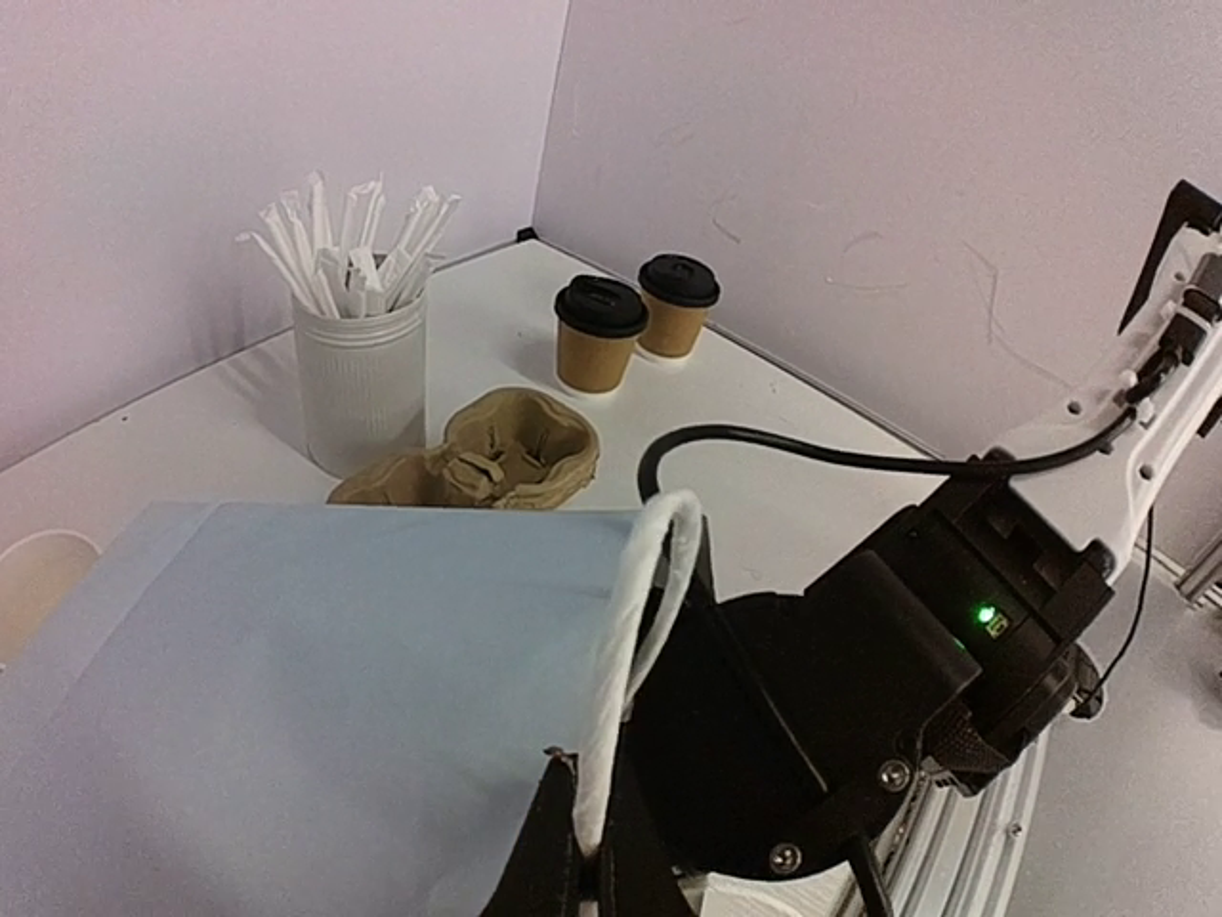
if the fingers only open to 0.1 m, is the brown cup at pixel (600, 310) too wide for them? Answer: no
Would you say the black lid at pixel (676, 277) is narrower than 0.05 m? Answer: no
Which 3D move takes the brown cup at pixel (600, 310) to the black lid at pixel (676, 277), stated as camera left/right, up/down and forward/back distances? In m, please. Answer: 0.081 m right; 0.052 m up; 0.077 m forward
